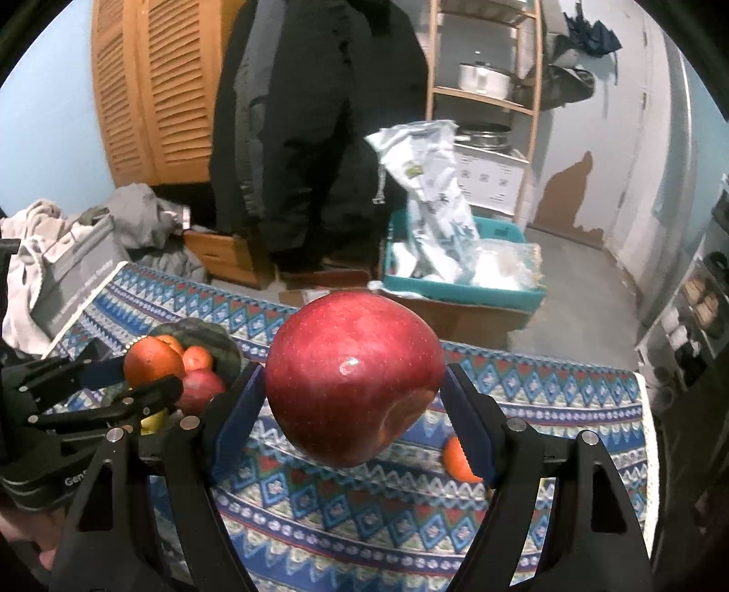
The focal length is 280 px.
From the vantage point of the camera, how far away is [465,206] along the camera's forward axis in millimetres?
620

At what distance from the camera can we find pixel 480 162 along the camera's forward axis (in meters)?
0.61

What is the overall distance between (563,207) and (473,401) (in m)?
1.78

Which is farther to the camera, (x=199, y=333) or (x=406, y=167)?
(x=406, y=167)

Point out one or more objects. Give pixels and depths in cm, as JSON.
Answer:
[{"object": "red apple", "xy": [353, 378], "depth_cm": 8.8}, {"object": "cloth", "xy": [365, 524], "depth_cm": 22.2}]

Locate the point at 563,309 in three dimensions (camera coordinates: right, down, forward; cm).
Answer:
(89.5, 6.3, 94.9)

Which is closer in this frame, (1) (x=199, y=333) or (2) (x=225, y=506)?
(2) (x=225, y=506)

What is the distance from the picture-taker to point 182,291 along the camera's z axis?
1.514 ft

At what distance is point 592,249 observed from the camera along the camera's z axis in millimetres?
1289

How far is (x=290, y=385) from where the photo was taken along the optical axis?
94mm

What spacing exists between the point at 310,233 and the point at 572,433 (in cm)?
69.3

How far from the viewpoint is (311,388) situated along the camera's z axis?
0.09 meters

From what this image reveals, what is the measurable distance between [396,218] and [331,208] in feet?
0.53

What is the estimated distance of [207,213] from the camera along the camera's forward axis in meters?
0.97

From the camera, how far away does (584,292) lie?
1021 mm

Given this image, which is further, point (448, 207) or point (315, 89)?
point (448, 207)

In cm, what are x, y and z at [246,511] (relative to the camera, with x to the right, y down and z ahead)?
(-10.8, 22.2, 20.9)

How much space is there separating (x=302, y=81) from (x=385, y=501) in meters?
0.69
